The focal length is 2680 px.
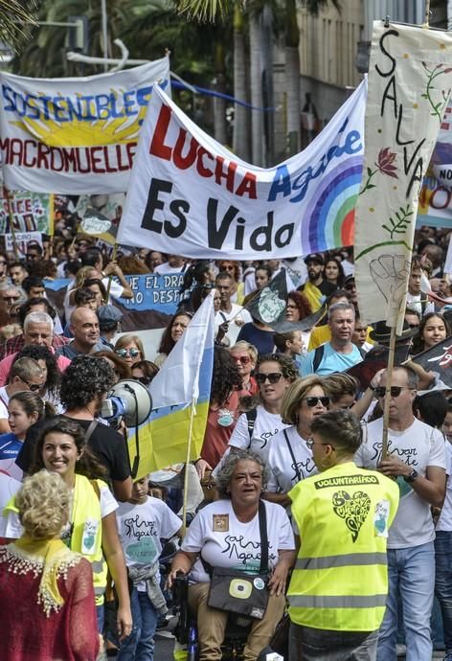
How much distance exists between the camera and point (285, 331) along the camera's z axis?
20085mm

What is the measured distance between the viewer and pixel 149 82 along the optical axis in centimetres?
2909

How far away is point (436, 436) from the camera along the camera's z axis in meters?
12.7

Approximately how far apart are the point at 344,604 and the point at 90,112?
18.6 m

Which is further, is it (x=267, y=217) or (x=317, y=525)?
(x=267, y=217)

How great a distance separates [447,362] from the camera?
580 inches

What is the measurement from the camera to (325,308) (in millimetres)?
21065

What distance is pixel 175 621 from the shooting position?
16.2 m

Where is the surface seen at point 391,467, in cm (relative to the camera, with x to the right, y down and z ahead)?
(75, 62, 1211)

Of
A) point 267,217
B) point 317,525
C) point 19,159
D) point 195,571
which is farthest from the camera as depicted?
point 19,159

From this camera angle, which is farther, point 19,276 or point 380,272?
point 19,276

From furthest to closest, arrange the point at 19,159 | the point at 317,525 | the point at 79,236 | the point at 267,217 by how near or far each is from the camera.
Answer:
the point at 79,236
the point at 19,159
the point at 267,217
the point at 317,525

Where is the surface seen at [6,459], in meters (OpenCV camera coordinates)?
(-1.01, 0.59, 12.36)

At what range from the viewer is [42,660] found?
9068 mm

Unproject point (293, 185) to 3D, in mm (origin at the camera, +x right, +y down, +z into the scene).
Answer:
(501, -1078, 19933)

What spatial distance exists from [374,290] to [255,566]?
59.0 inches

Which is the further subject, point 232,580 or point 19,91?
point 19,91

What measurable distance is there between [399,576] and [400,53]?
2.44 meters

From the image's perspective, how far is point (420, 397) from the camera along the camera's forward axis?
14159mm

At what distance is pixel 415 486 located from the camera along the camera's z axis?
12377 millimetres

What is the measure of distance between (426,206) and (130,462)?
33.9 feet

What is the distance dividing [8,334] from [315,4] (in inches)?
2197

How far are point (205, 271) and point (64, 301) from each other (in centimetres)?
131
